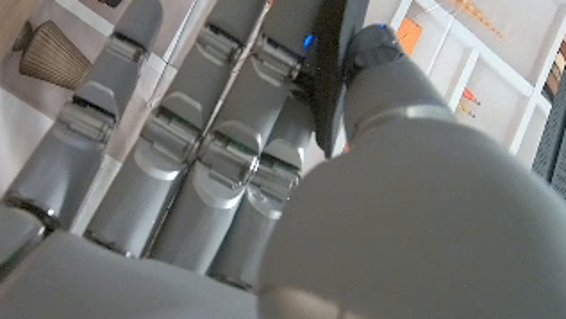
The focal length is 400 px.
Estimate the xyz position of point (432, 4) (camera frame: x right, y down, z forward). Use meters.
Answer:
(0.246, -0.246, 0.763)

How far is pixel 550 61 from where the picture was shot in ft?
2.833

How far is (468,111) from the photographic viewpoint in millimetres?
778

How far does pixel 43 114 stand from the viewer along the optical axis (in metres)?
0.466

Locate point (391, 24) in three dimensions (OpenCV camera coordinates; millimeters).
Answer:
(172, -209, 725)

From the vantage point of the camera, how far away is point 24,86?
45.9 cm

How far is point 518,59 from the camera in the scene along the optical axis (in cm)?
83.3

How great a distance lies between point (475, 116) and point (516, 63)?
5.26 inches

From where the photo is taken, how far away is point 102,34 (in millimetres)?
510

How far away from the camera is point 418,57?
74.2 cm

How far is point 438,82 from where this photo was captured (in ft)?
2.476

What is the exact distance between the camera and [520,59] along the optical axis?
83.5 cm

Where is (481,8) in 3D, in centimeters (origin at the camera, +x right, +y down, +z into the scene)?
(33.9, -24.9, 80.8)
